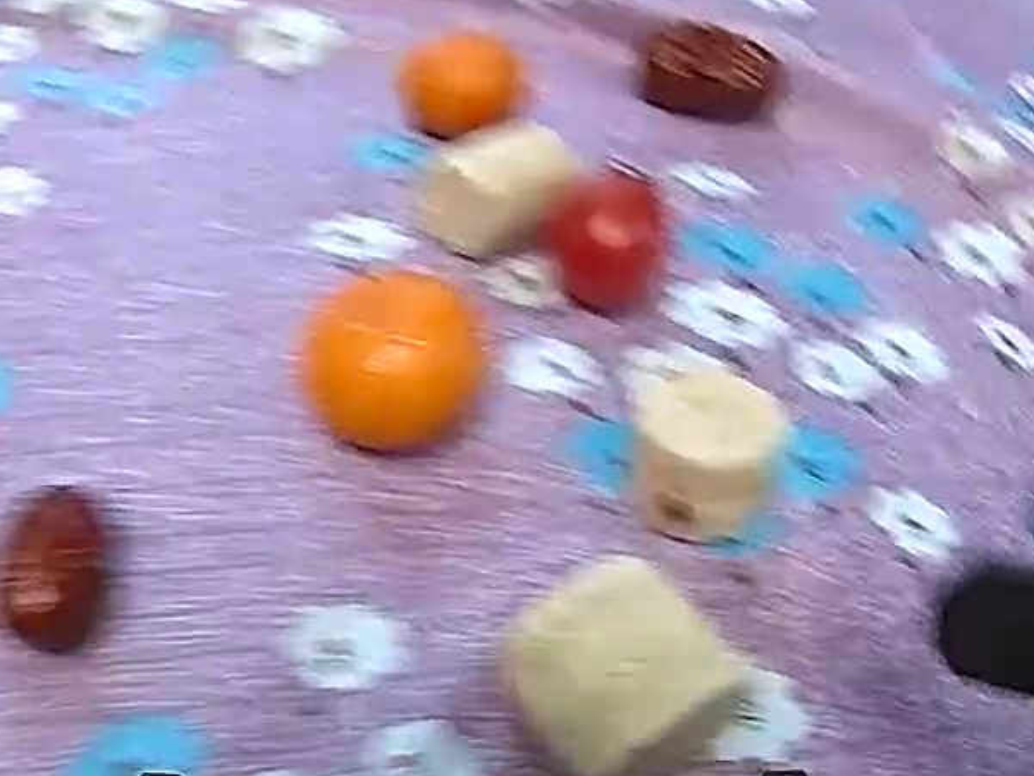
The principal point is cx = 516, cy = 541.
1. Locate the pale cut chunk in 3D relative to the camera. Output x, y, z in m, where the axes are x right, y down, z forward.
0.024, 0.023, 0.157
